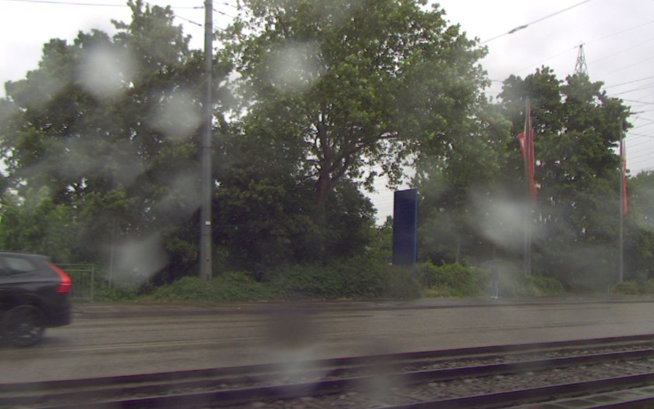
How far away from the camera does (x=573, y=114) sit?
1720 inches

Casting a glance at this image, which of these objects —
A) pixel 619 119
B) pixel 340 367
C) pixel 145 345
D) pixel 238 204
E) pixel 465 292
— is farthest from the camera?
pixel 619 119

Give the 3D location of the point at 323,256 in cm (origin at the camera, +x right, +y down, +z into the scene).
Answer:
(-20, 218, 2802)

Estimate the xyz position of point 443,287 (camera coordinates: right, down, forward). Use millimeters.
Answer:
(5404, 3724, 30216)

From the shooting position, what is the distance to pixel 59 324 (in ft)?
36.2

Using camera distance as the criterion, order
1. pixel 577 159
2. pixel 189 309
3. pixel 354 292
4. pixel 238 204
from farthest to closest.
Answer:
pixel 577 159 > pixel 354 292 > pixel 238 204 > pixel 189 309

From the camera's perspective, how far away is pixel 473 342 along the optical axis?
12356 mm

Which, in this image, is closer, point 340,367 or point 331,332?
point 340,367

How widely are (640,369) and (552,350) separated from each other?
1424 millimetres

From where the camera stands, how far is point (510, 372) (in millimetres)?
9871

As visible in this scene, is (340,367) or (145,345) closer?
(340,367)

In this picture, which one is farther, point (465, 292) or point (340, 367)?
point (465, 292)

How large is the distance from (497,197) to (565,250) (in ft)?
30.7

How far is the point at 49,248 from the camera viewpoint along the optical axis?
65.3 feet

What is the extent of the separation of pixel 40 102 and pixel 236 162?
8.11 m

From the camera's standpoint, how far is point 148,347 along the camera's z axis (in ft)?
34.7

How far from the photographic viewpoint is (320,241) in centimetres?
2796

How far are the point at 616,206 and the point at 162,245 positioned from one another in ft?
87.5

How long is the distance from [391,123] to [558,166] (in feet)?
70.6

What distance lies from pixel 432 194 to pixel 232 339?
33.0 metres

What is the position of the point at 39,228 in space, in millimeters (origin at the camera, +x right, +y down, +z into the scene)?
(-9181, 722, 19786)

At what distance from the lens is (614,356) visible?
1150 cm

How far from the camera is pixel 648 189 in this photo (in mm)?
49955
